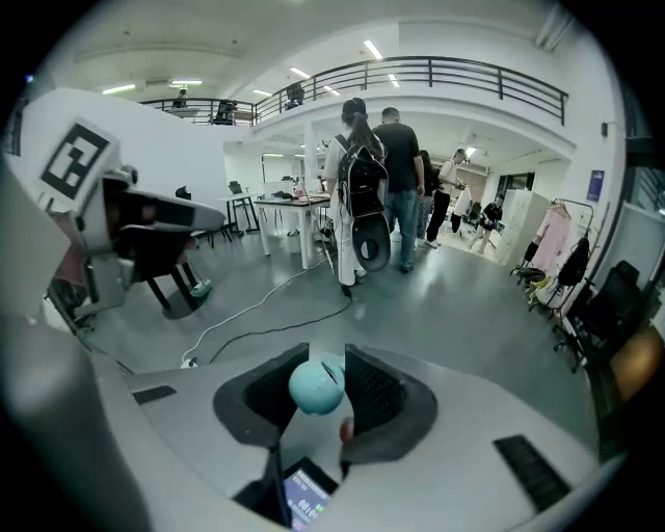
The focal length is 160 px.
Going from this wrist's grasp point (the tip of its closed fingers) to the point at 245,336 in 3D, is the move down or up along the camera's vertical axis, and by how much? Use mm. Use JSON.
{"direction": "down", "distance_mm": 471}

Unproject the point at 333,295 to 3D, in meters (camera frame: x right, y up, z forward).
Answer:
(0.003, -0.284, 1.440)

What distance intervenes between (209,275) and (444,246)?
12.772ft

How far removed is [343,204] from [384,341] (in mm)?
1048

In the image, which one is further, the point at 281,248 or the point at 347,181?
the point at 281,248

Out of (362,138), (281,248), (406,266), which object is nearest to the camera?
(362,138)

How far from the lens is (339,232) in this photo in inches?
51.01

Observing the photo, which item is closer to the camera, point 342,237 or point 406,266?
point 342,237

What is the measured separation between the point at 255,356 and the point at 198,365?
1.369ft

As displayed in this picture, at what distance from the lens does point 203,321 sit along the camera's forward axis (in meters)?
1.082

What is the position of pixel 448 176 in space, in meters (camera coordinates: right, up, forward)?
(2.032, 1.567, 2.175)

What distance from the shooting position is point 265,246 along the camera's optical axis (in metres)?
2.055

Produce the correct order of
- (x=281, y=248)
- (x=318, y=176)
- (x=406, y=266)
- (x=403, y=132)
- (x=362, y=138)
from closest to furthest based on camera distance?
(x=362, y=138) < (x=403, y=132) < (x=406, y=266) < (x=281, y=248) < (x=318, y=176)

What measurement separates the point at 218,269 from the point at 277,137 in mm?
5030

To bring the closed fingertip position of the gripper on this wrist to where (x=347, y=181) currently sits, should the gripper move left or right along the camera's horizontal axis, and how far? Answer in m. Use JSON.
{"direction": "right", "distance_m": 0.108}

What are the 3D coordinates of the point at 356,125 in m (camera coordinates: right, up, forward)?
(0.166, 0.959, 0.859)

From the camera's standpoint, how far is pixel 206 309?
1.208 m

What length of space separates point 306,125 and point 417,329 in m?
4.504

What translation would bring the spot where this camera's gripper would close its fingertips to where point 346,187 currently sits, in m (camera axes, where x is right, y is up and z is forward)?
(0.102, 0.589, 0.911)

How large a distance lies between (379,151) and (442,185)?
225.1 centimetres

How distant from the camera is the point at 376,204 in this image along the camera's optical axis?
3.606 ft

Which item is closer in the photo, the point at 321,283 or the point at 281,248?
the point at 321,283

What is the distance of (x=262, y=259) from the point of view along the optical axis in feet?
6.779

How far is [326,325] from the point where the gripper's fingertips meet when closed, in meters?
1.110

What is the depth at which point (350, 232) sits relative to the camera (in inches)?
49.20

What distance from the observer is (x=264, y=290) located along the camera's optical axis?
1482mm

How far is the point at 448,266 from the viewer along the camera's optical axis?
2007 mm
